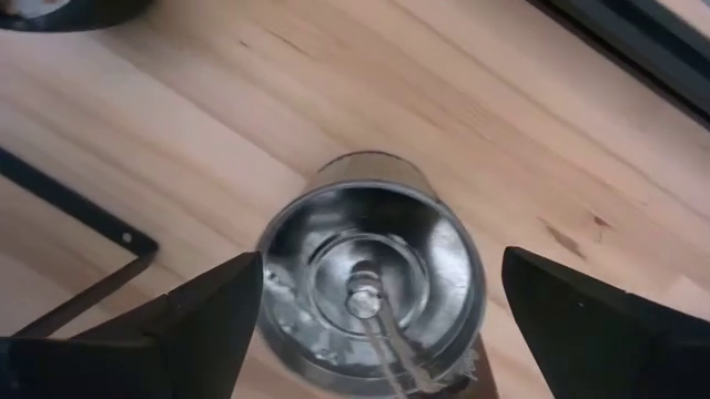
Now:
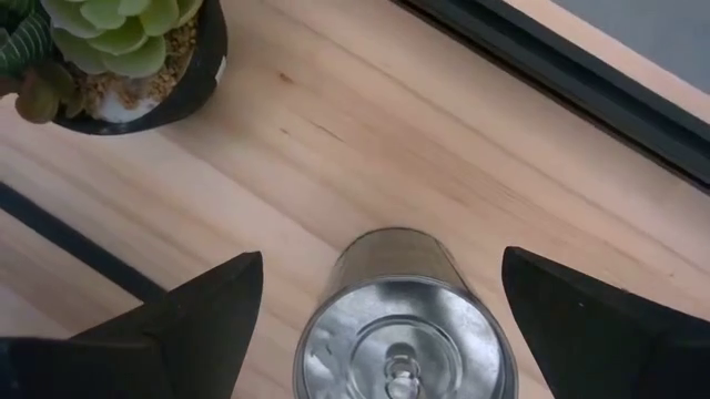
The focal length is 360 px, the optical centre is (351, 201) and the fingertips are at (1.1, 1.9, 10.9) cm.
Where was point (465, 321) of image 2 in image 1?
[434, 235]
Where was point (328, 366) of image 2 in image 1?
[286, 282]
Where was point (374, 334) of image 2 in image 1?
[337, 248]
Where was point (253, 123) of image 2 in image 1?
[206, 32]
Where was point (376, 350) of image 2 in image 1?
[338, 266]
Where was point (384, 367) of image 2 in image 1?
[346, 282]
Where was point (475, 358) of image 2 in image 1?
[443, 274]
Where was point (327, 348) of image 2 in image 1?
[285, 267]
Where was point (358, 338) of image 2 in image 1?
[319, 253]
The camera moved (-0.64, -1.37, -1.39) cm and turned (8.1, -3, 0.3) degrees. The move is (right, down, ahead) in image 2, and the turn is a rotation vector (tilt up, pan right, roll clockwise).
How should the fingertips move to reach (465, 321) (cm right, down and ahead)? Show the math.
Same point in image 1: (434, 235)
Lens distortion: small
Without the rotation = (434, 235) rotated by (-8.1, 3, -0.3) degrees = (457, 288)
Parallax in y = 288 − 321 = -33 px
Pixels from centre = 288 − 201 = 87 px
Depth = (focal length × move down − pixels from centre × move ahead) / parallax = (360 × (-1.37) − 87 × (-1.39)) / (-33) = (-493.2 − (-120.93)) / (-33) = -372.27 / (-33) = 11.3 cm
Right of the camera = (x − centre x) × depth / focal length = (465 − 351) × 11.3 / 360 = 3.6 cm
Down from the camera = (y − centre y) × depth / focal length = (321 − 201) × 11.3 / 360 = 3.8 cm
From the fingertips = (right, down, depth) − fingertips = (3.6, 3.8, 11.3) − (1.1, 1.9, 10.9) = (2.5, 1.9, 0.4) cm
Between the fingers? no
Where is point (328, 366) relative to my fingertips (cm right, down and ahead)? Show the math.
Same point in image 1: (286, 282)
Lens distortion: small
Without the rotation = (286, 282) rotated by (-8.1, 3, -0.3) degrees = (304, 337)
Parallax in y = 337 − 366 = -29 px
Pixels from centre = 337 − 201 = 136 px
Depth = (focal length × move down − pixels from centre × move ahead) / parallax = (360 × (-1.37) − 136 × (-1.39)) / (-29) = (-493.2 − (-189.04)) / (-29) = -304.16 / (-29) = 10.5 cm
Right of the camera = (x − centre x) × depth / focal length = (328 − 351) × 10.5 / 360 = -0.7 cm
Down from the camera = (y − centre y) × depth / focal length = (366 − 201) × 10.5 / 360 = 4.8 cm
From the fingertips = (right, down, depth) − fingertips = (-0.7, 4.8, 10.5) − (1.1, 1.9, 10.9) = (-1.8, 2.9, -0.4) cm
Between the fingers? no
